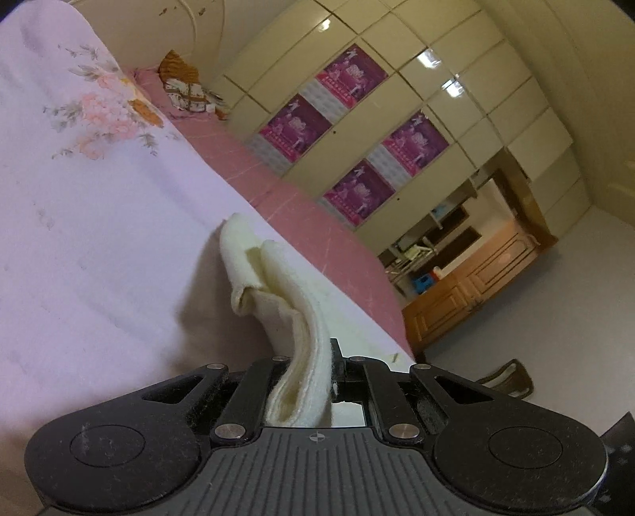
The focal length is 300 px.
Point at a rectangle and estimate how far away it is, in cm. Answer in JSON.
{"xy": [362, 190], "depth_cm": 235.8}
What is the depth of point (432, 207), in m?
2.41
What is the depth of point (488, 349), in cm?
249.9
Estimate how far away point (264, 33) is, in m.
1.69
